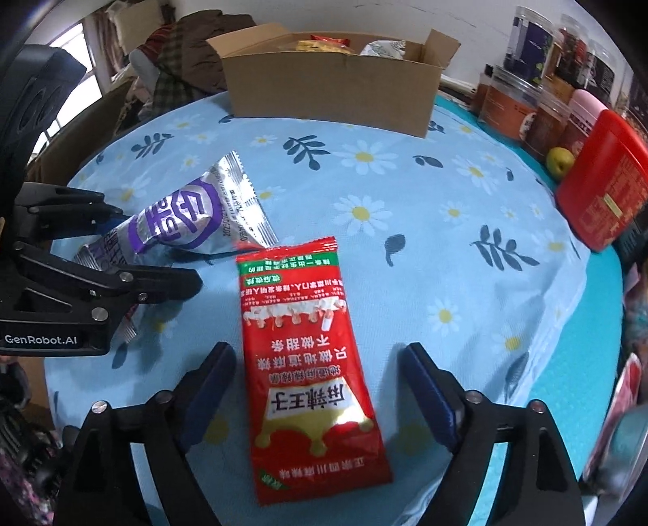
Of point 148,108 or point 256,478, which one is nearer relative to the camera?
point 256,478

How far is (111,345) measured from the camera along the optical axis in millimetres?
112

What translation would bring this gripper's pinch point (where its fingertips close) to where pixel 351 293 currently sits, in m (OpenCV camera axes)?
(0.016, -0.027, 0.002)

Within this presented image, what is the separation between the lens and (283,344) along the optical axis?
0.11m

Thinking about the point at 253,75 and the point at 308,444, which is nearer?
the point at 308,444

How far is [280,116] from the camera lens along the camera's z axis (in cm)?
24.2

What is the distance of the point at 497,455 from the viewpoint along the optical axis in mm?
76

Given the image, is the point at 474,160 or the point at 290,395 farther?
the point at 474,160

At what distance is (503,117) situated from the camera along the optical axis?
0.719 feet

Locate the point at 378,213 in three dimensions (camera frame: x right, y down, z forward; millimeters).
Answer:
(39, -42, 159)

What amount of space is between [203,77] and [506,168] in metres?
0.82

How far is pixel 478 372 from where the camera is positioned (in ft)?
0.34

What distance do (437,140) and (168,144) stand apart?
0.29 metres

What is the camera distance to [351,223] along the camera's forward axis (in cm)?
15.5

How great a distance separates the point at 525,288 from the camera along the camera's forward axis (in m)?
0.12

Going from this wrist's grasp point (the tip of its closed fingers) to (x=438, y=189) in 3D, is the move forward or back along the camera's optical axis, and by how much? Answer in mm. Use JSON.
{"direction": "forward", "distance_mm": 43}

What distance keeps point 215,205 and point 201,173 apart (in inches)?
3.94

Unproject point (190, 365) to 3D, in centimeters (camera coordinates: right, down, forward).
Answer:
(-6.7, 4.6, 11.0)

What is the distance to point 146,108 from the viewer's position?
94.4 centimetres

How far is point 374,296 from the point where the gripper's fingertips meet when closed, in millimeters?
38

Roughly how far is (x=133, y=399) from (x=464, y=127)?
428mm

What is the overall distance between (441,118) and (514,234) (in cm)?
20.4

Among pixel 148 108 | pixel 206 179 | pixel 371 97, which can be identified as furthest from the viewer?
pixel 148 108

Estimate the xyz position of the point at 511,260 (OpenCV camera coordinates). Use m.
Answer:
(0.138, -0.011, 0.141)

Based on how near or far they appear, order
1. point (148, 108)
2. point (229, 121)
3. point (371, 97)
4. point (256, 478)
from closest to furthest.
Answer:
point (256, 478)
point (371, 97)
point (229, 121)
point (148, 108)

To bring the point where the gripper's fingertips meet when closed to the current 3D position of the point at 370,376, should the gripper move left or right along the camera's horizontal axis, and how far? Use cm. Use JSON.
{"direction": "right", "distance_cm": 2.3}

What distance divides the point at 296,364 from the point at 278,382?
11 mm
